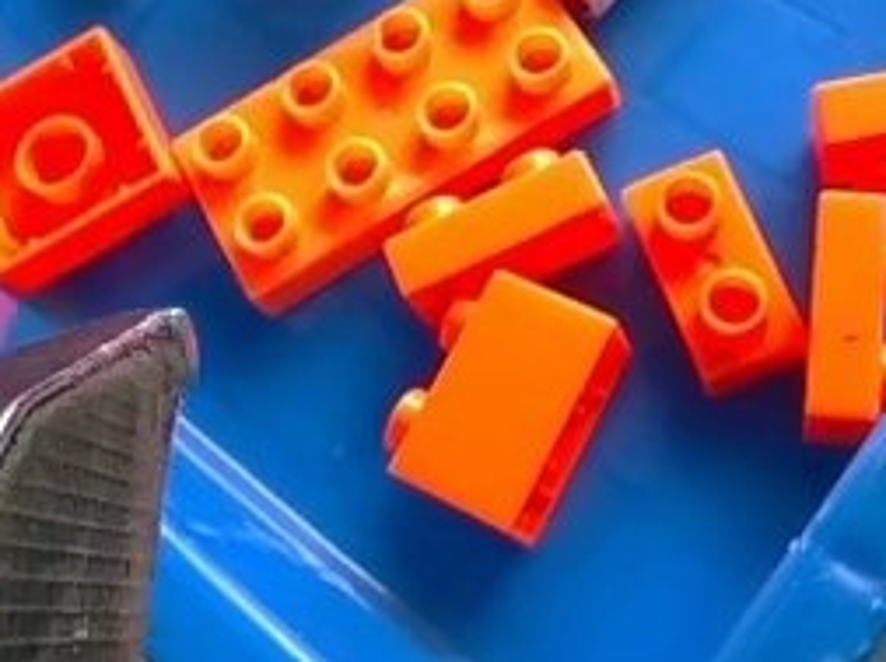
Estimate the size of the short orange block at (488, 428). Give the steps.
True span ≈ 2.9 cm
Edges: (450, 506), (555, 296)
Apparent span = √((555 − 450)² + (506 − 296)²) = 235 px
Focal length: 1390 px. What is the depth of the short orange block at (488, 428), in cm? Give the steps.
Distance from the camera = focal length × true span ÷ apparent span = 1390 × 2.9 ÷ 235 = 17.2 cm
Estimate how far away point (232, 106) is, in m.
0.203
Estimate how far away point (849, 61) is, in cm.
20.4
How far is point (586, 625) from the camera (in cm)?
17.8
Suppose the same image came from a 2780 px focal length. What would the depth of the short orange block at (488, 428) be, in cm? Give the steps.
Distance from the camera = focal length × true span ÷ apparent span = 2780 × 2.9 ÷ 235 = 34.3 cm
